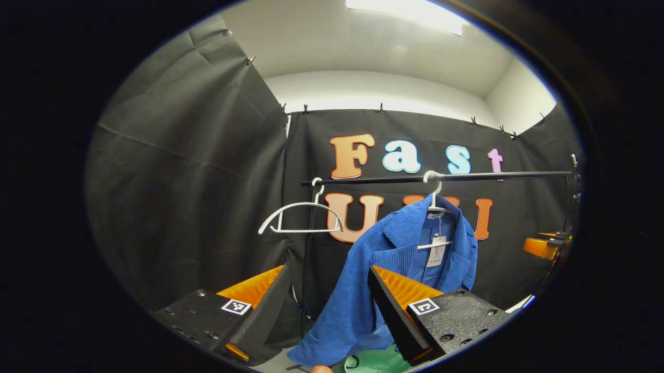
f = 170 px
Question: From where the camera stands, is the point at (339, 106) or the point at (427, 292) closer?
Answer: the point at (427, 292)

Question: In this picture, how far from the camera is the point at (296, 296)?
Answer: roughly 34.2 inches

Question: Where along the depth axis is the point at (353, 236), counting from the camera?
Answer: roughly 34.1 inches

Question: Which has the larger depth value, the point at (422, 146) or the point at (285, 153)?
Answer: the point at (285, 153)

